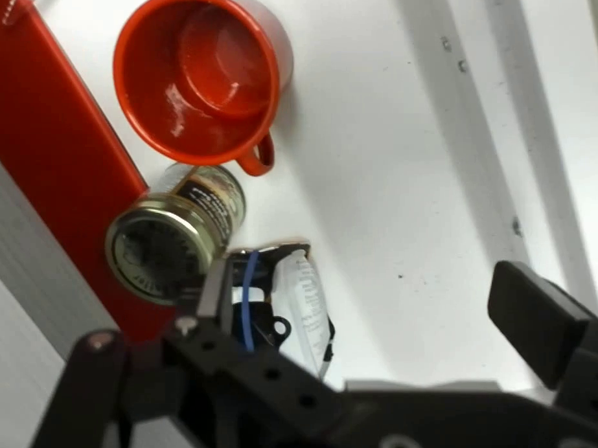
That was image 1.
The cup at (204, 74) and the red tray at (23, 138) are 0.160 m apart.
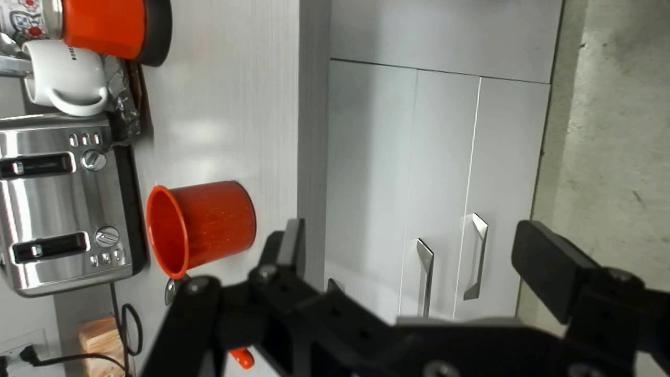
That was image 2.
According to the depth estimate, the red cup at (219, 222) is 0.365 m from the camera.
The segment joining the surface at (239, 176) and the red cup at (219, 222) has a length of 0.063 m.
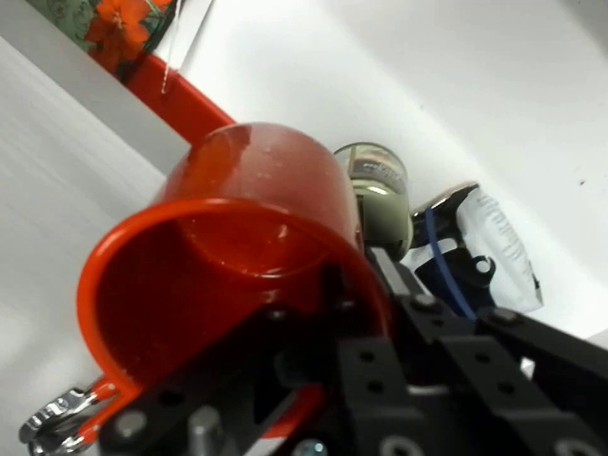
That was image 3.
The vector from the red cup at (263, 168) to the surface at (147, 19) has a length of 0.296 m.
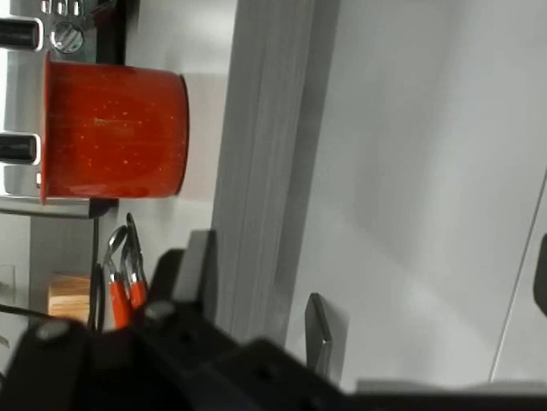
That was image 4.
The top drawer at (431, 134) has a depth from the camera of 0.365 m.
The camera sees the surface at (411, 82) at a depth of 0.348 m.
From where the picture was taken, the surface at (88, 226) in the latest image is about 0.906 m away.
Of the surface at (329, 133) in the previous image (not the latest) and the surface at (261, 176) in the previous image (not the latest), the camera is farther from the surface at (329, 133) in the previous image (not the latest).
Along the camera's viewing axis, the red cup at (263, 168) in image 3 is 0.125 m out.
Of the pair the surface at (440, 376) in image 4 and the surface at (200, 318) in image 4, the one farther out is the surface at (440, 376) in image 4.
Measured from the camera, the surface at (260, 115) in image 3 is 0.382 m away.
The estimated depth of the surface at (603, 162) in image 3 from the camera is 0.359 m.
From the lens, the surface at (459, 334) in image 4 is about 0.421 m away.
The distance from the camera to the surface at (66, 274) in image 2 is 0.549 m.
